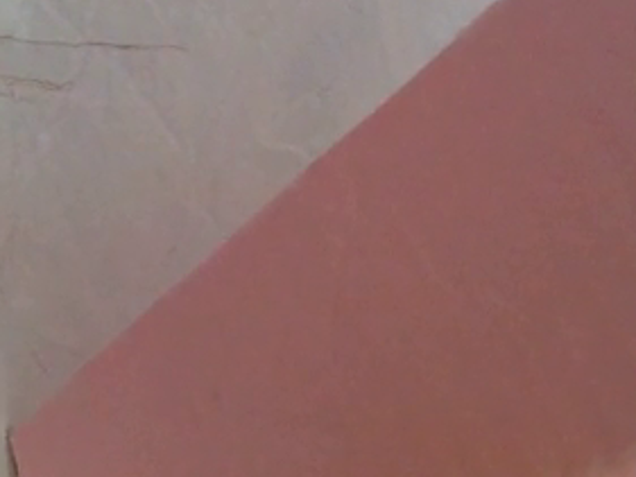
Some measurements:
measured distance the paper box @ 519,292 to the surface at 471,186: 11 millimetres
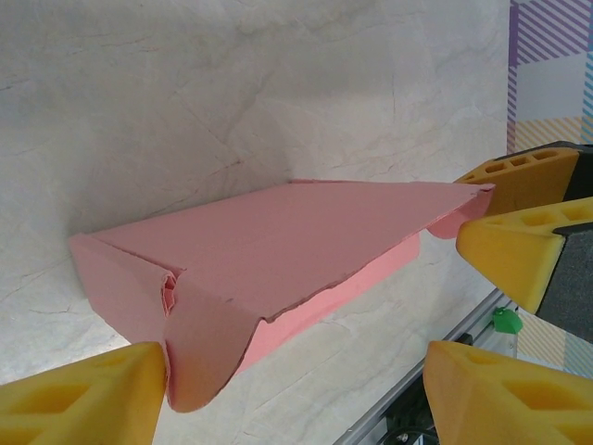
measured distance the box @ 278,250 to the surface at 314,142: 172 millimetres
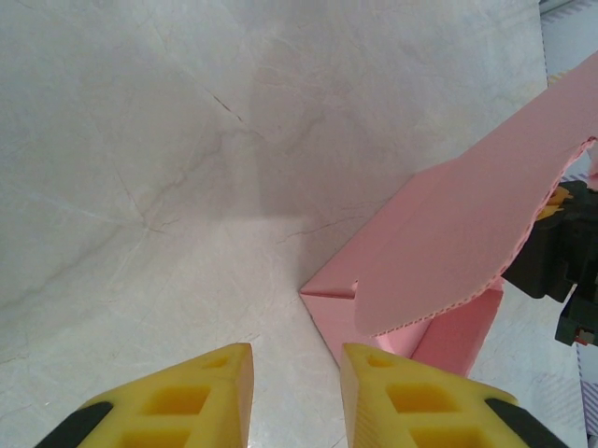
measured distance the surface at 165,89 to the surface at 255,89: 49 millimetres
